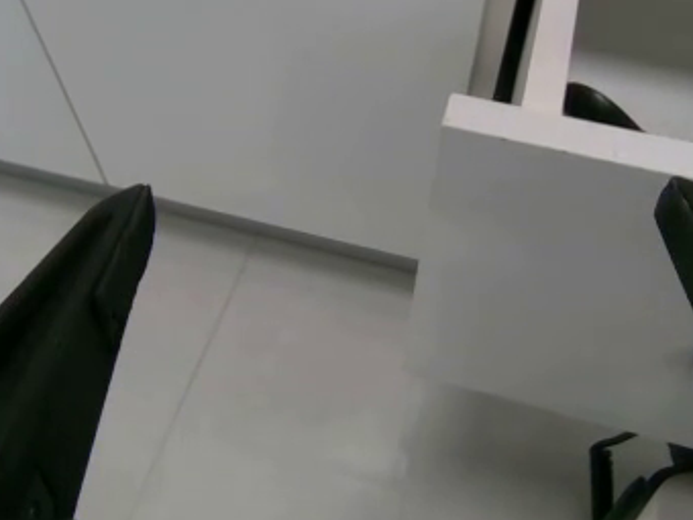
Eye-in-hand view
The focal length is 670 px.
### Please tell me whether the surface at 551,172 or the surface at 333,186 is farther from the camera.
The surface at 333,186.

### What distance separates the surface at 129,158 from the camera? (Unit: centimetres)
61.0 centimetres.

### Depth estimate for the surface at 410,468, please. (Unit: centimetres)
68.3 centimetres.

